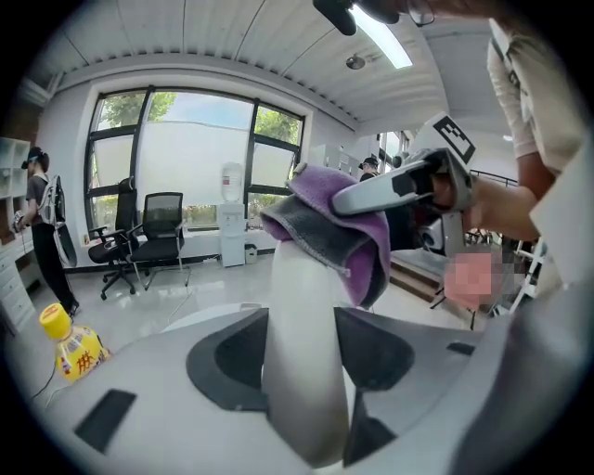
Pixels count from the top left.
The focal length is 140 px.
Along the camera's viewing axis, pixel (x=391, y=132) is 4.0 meters out.
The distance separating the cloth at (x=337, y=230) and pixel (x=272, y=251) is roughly 2.4 meters.
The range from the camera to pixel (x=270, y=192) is 2.4 meters.
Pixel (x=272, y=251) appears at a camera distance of 2.4 meters.
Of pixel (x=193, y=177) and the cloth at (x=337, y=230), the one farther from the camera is pixel (x=193, y=177).
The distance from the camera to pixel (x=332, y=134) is 2.4 meters.
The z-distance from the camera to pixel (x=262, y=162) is 2.2 meters.
